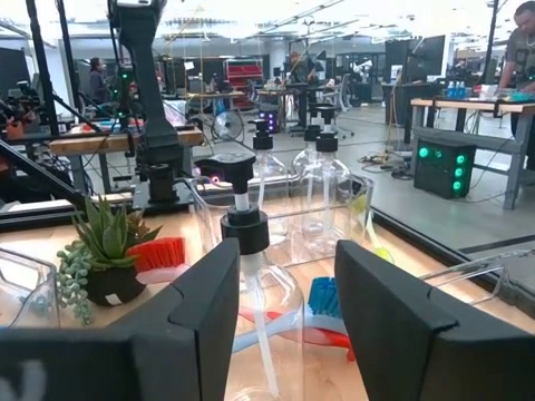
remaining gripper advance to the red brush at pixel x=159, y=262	24.9 cm
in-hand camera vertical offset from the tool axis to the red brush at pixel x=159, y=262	14.7 cm down
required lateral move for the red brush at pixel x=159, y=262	left
